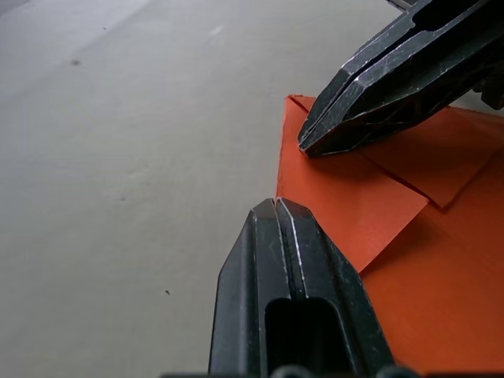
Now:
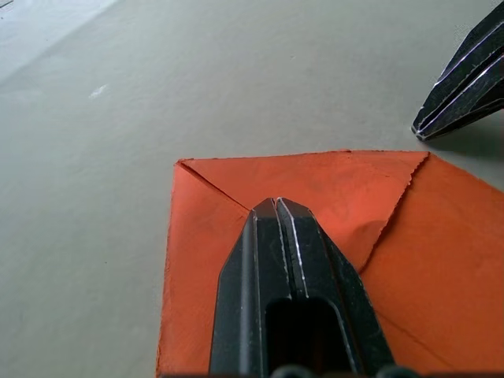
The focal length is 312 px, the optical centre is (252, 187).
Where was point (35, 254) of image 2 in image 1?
[174, 152]
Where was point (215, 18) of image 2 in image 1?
out of view
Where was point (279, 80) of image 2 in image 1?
hidden
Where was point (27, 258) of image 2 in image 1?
[167, 154]
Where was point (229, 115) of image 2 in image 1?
[332, 63]
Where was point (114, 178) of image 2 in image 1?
[233, 102]
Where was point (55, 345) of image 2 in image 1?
[195, 218]
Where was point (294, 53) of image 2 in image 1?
[394, 13]
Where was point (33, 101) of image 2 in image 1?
[160, 32]
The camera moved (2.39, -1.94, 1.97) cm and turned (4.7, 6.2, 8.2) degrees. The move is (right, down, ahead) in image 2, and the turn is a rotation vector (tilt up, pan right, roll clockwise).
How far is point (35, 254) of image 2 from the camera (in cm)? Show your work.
In image 1: (174, 152)
Lens distortion: small
With the camera's turn undone = (174, 152) rotated by (-4.7, -6.2, -8.2) degrees = (135, 191)
Parallax in x = 135 - 35 = 100 px
Pixels from centre = 135 - 252 = -117 px
Depth = (focal length * move right - pixels from centre * move ahead) / parallax = (312 * 2.39 - (-117) * 1.97) / 100 = (745.68 - (-230.49)) / 100 = 976.17 / 100 = 9.8 cm
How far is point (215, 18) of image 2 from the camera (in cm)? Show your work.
In image 1: out of view, so can't triangulate
Estimated depth: about 18.7 cm
